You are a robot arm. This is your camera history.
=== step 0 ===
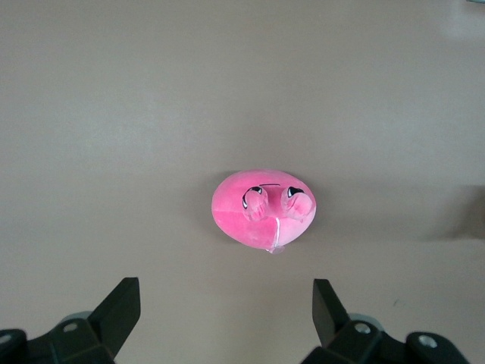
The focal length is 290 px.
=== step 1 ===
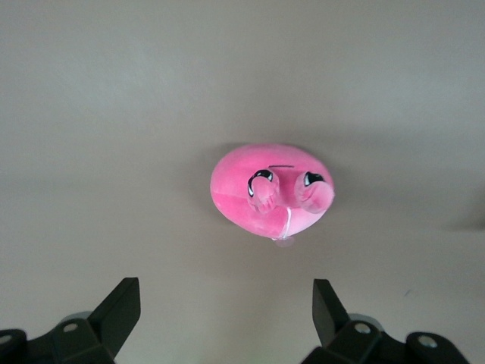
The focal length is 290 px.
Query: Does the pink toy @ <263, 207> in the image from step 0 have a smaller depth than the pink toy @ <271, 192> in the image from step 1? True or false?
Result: false
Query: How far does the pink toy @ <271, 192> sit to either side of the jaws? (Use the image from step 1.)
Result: right 4.1 cm
